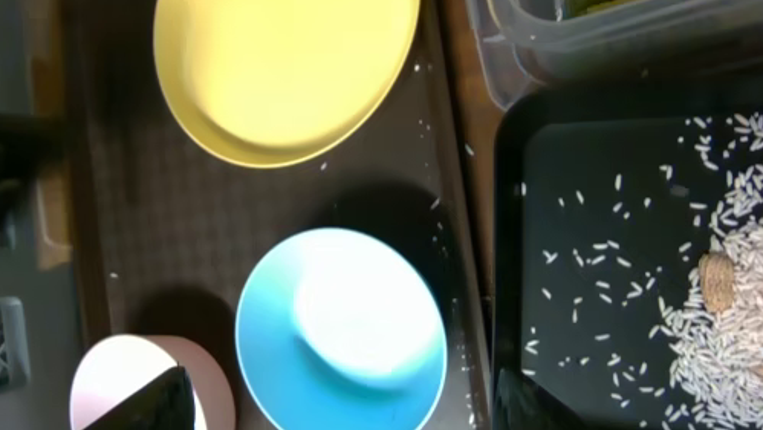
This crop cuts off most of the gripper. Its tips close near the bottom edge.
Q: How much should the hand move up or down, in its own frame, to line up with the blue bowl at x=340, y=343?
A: down by 0.117 meters
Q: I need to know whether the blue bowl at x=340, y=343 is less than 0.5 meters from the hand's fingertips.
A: yes
